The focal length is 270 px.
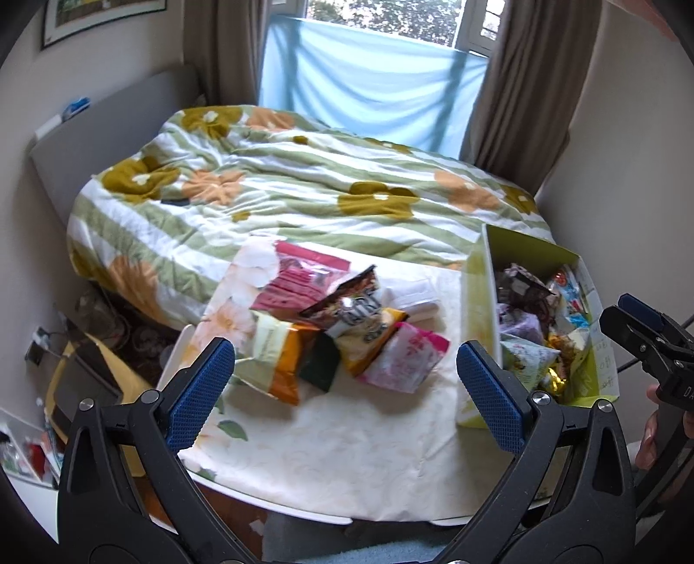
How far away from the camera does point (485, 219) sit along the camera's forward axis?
3.223ft

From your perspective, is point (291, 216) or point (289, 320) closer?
point (289, 320)

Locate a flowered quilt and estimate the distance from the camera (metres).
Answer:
(303, 191), 0.952 metres

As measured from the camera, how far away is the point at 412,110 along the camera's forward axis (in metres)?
1.317

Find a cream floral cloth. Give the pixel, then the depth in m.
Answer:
(347, 447), 0.292 m

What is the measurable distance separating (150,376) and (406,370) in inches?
43.88

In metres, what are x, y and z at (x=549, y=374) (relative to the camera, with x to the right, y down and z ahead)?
(0.332, 0.176, 0.314)

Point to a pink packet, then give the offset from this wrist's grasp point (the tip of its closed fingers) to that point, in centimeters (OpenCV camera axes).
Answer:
[404, 360], offset (7.6, 9.0, 20.0)

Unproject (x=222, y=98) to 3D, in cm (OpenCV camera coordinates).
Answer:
(-72.3, -97.8, 121.1)

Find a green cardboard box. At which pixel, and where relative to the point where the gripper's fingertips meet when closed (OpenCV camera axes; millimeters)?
[477,304], offset (204, 24, 246)

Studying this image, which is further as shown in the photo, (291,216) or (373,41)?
(373,41)

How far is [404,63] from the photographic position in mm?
1126

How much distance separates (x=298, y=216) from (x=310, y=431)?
69.4 cm

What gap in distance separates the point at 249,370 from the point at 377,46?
1570 millimetres

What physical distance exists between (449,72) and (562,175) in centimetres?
87.3

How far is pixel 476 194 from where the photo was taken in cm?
102.4

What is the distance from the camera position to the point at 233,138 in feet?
3.549

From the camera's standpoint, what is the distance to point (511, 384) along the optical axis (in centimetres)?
7.5

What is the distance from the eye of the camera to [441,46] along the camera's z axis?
1005mm

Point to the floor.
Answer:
[223,499]

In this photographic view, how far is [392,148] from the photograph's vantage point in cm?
123.7

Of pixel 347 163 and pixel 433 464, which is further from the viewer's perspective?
pixel 347 163
